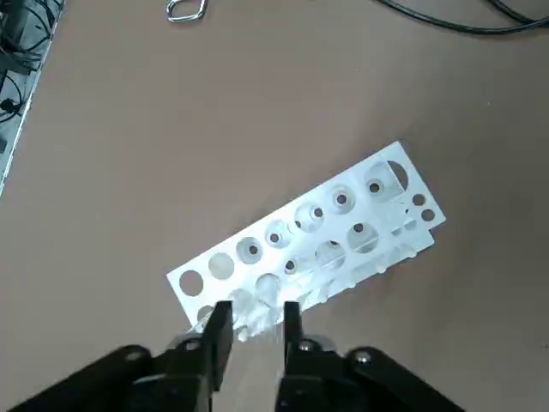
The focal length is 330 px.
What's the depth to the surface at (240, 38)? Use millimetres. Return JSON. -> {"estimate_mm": 374}
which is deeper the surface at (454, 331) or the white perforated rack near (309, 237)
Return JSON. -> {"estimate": "surface at (454, 331)"}
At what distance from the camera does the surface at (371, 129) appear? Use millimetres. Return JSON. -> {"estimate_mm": 345}
